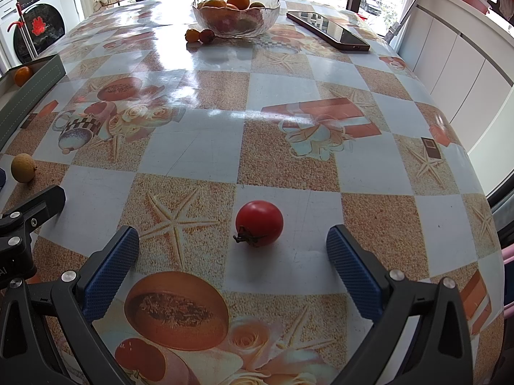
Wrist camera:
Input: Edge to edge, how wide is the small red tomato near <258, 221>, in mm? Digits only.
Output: 22
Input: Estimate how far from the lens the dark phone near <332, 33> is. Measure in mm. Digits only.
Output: 275
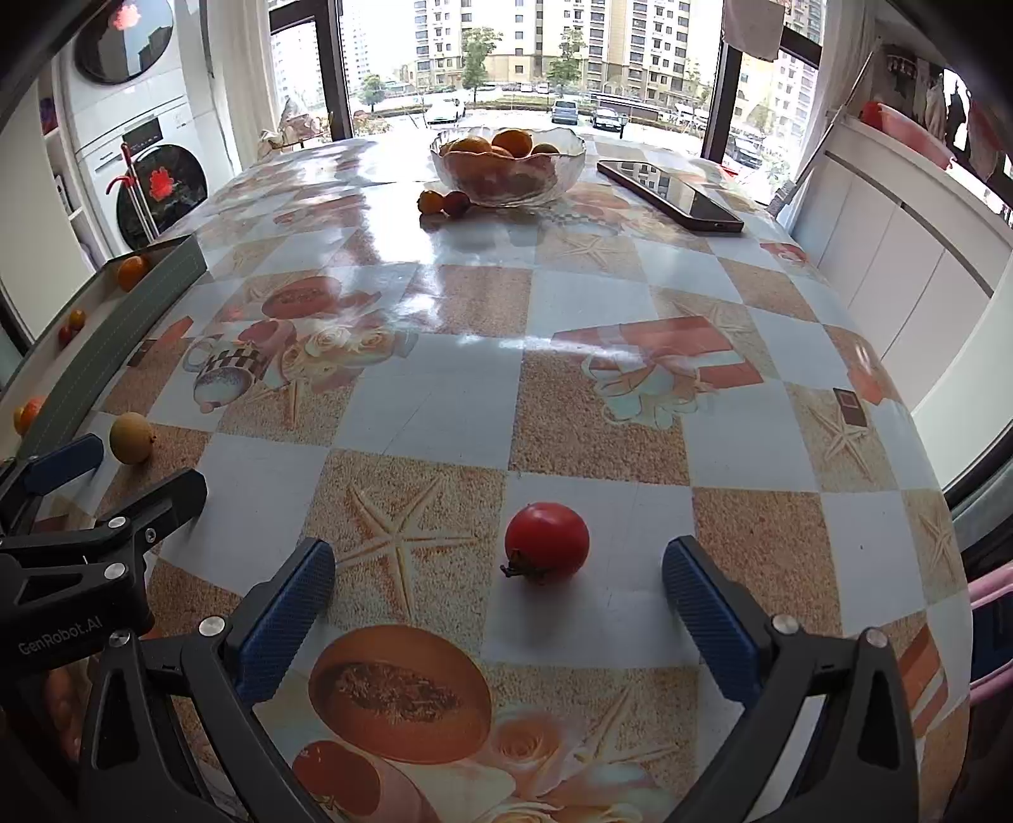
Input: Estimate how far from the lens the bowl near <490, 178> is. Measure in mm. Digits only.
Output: 229
